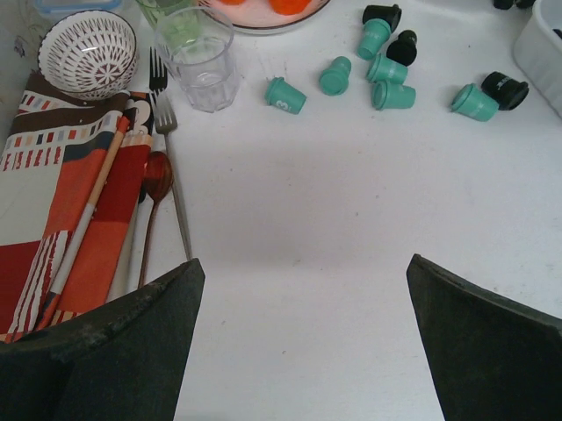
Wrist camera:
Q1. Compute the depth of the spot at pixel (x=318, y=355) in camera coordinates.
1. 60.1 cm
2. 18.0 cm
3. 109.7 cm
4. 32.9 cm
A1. 4

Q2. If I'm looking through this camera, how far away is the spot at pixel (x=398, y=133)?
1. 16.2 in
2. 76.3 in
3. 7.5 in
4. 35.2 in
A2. 1

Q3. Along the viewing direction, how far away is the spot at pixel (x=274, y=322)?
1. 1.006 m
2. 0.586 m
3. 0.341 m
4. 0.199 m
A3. 3

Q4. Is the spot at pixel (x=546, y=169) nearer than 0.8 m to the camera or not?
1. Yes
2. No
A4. 1

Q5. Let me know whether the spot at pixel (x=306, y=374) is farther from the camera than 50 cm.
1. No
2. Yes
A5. 1

